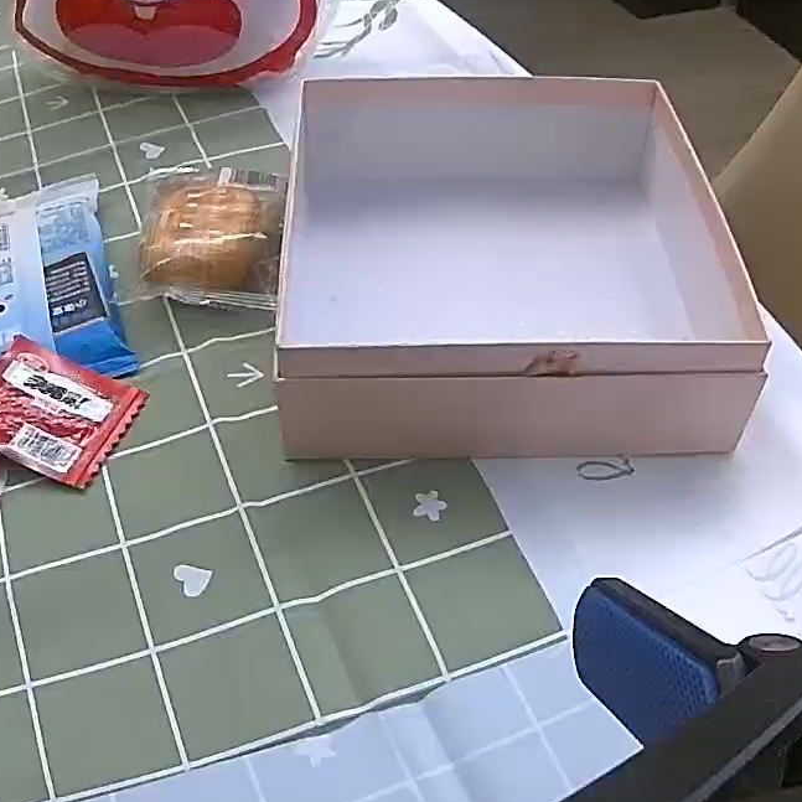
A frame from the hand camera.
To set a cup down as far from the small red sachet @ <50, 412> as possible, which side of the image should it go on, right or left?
right
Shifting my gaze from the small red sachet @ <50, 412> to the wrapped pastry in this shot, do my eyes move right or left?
right
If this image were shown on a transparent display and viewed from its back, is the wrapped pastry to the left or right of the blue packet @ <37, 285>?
left
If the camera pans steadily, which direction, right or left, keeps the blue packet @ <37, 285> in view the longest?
left
